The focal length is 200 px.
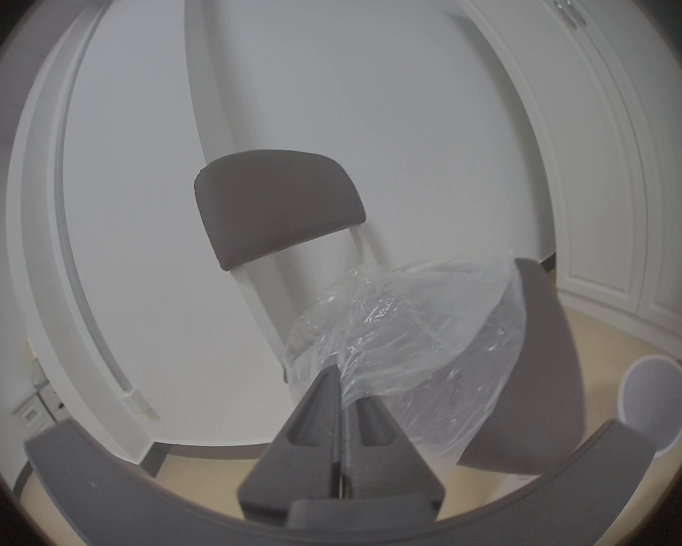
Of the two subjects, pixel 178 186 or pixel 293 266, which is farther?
pixel 293 266

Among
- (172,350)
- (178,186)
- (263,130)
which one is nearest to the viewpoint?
(178,186)

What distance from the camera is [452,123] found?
60.6cm

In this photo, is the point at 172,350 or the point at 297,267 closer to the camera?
the point at 172,350

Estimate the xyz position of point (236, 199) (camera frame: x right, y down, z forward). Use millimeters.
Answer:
(-164, -115, 278)

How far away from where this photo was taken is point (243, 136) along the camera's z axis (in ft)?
1.80

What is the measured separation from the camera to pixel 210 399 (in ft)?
1.39

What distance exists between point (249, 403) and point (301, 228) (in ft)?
1.52

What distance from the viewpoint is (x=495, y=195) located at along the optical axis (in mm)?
689

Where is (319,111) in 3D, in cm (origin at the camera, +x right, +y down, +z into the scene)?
(-7.3, -55.7, 56.1)

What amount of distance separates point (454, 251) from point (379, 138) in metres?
0.51

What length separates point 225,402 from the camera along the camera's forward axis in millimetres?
430

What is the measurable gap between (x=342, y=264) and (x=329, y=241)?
9.0 centimetres

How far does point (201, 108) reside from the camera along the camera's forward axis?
32.3 cm

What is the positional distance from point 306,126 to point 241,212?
1.634 ft

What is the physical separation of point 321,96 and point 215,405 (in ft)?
3.42

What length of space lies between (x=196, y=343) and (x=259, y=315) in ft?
0.82

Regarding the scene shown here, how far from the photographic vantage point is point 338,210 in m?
0.44

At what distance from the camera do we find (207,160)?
326 millimetres

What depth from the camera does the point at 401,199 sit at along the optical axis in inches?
25.83

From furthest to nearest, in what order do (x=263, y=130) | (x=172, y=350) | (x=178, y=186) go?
1. (x=263, y=130)
2. (x=172, y=350)
3. (x=178, y=186)

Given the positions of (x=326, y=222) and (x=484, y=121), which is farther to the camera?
(x=484, y=121)

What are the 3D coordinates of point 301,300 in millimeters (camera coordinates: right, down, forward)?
(-136, 96, 679)
